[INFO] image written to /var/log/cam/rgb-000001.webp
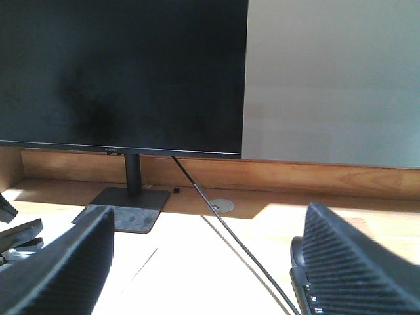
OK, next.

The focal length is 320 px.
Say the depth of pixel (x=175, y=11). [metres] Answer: About 0.569 m.
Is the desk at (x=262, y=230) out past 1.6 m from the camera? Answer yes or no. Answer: No.
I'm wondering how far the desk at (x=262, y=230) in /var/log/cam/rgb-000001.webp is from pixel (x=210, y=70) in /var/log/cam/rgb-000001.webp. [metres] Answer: About 0.343 m.
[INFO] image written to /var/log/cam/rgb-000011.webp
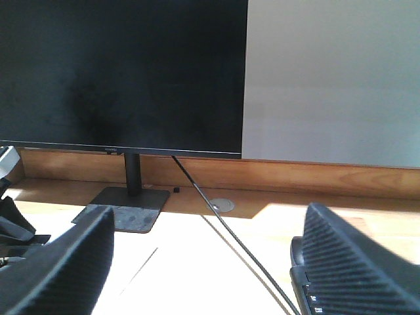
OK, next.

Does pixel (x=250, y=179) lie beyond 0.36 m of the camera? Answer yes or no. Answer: Yes.
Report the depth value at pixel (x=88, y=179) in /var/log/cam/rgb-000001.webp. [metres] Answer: About 0.891 m.
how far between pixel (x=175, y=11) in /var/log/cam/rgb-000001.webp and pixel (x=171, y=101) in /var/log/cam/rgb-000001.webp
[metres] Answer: About 0.159 m.
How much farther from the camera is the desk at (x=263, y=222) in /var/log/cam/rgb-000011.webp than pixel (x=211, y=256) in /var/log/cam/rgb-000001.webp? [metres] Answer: 0.102 m.
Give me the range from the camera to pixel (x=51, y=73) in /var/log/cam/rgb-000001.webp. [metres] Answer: About 0.636 m.
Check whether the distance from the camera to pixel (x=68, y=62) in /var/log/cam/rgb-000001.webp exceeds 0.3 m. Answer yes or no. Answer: Yes.
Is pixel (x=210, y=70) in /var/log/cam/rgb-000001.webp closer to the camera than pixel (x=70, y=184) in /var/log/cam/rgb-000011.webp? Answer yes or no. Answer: Yes.
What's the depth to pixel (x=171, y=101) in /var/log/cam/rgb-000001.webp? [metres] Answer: About 0.621 m.
